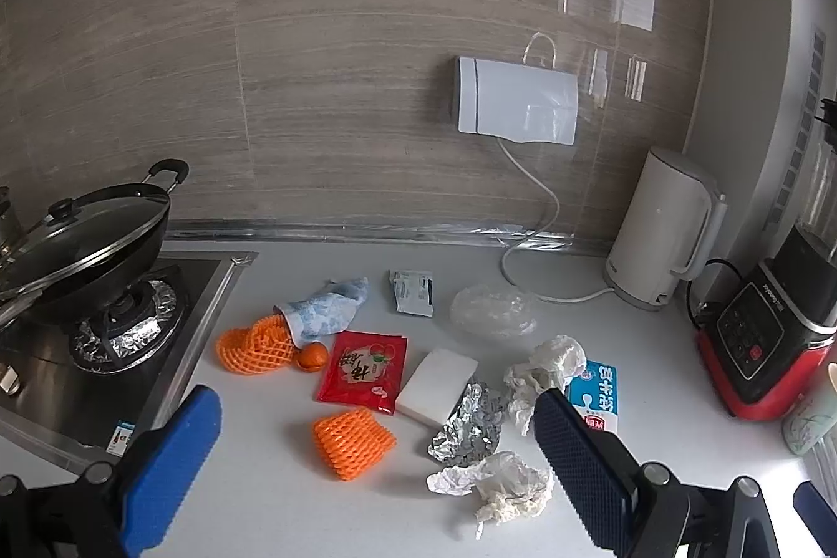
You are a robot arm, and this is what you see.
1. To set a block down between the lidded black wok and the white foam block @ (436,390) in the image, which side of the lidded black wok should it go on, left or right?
right
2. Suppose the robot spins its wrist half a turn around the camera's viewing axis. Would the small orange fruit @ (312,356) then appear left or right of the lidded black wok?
left
